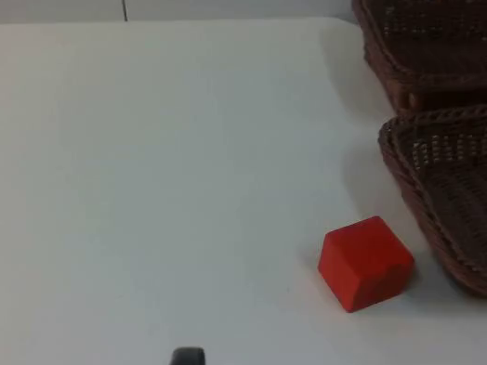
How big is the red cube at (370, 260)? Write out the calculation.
Physical size ≈ 7.0 cm
Edges: (323, 279), (406, 247)
Apparent size = √((406 - 323)² + (279 - 247)²) = 89 px
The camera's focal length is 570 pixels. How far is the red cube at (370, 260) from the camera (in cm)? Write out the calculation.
Distance = focal length × physical size / apparent size = 570 × 7.0 / 89 = 44.8 cm
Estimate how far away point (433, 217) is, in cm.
43.8
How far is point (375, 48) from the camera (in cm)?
57.4
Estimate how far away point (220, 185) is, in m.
0.555
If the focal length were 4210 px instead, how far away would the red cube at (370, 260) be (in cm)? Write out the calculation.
Distance = focal length × physical size / apparent size = 4210 × 7.0 / 89 = 331.1 cm
